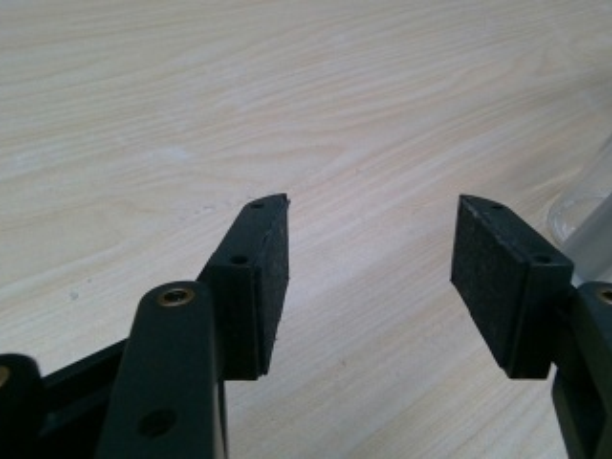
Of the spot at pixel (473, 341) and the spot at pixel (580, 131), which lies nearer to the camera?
The spot at pixel (473, 341)
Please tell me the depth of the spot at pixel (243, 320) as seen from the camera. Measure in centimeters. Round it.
8 cm
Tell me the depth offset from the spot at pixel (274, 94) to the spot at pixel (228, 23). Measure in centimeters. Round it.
5 cm
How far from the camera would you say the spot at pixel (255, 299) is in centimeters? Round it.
8 cm
